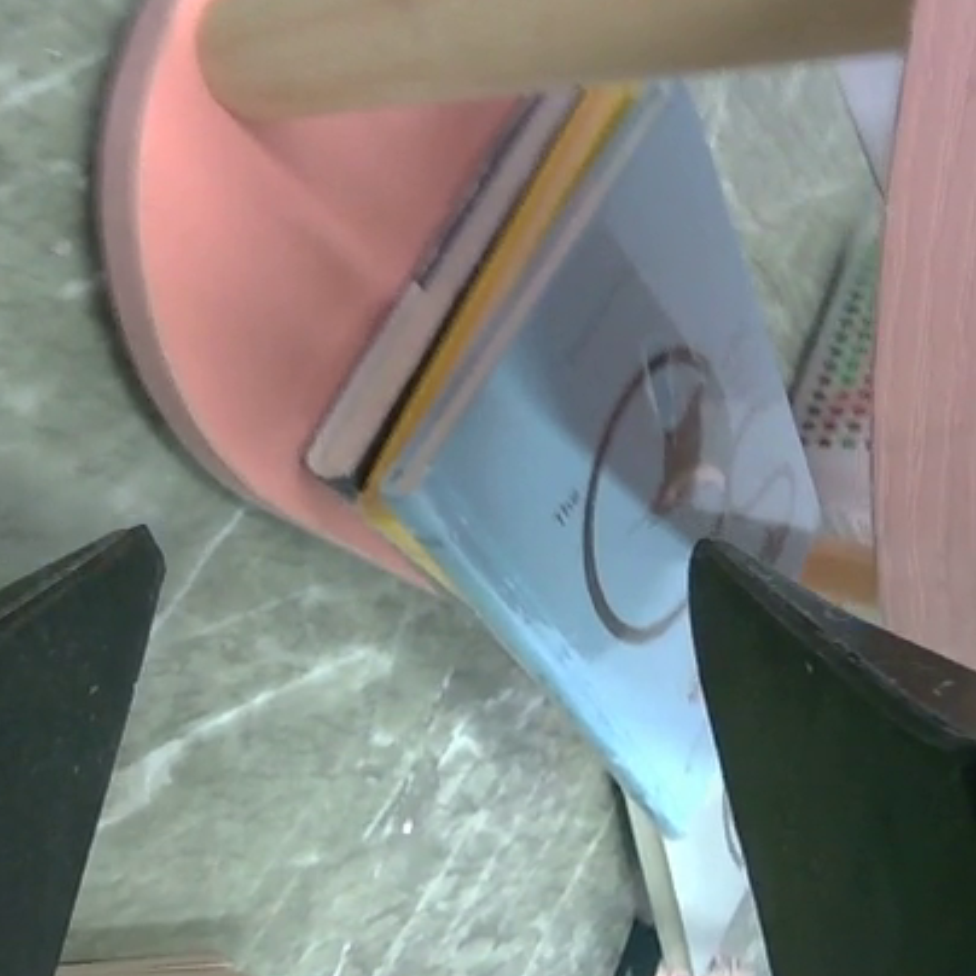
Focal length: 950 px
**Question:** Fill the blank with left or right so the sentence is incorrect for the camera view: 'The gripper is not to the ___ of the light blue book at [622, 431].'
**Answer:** Left.

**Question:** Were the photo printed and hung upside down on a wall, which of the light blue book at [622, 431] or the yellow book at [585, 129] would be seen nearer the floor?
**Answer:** The yellow book.

